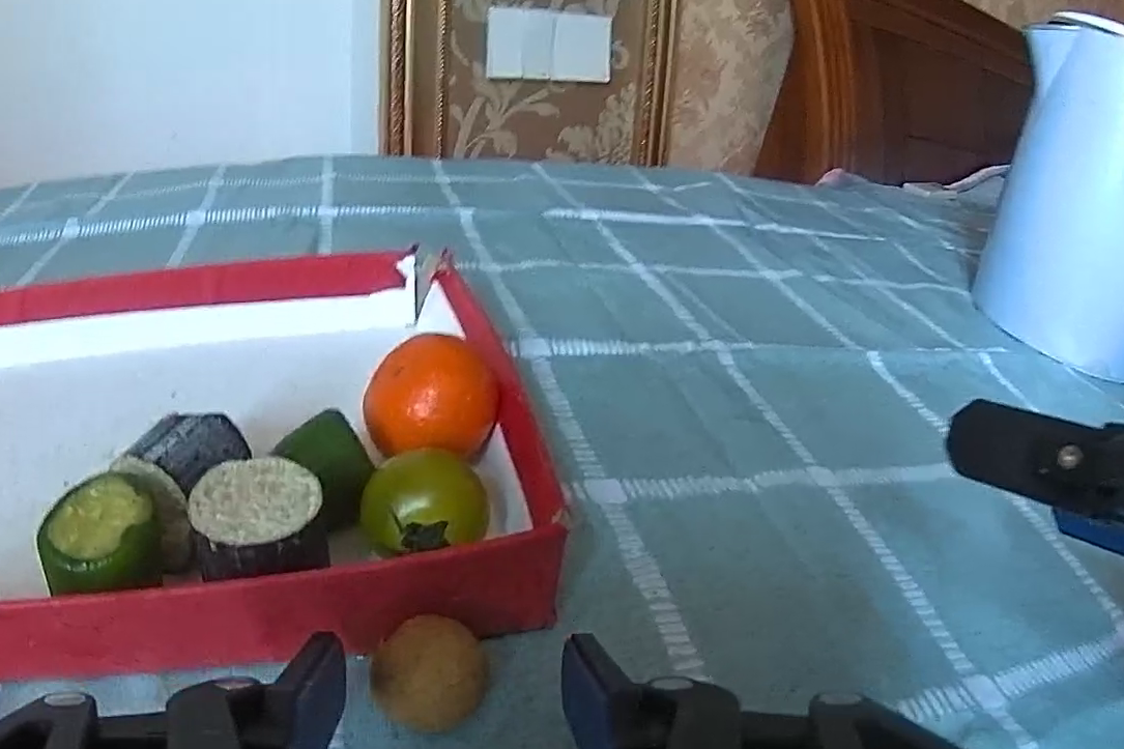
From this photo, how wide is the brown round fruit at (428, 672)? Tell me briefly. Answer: About 3 cm across.
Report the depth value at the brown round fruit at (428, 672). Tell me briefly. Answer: 16 cm, roughly.
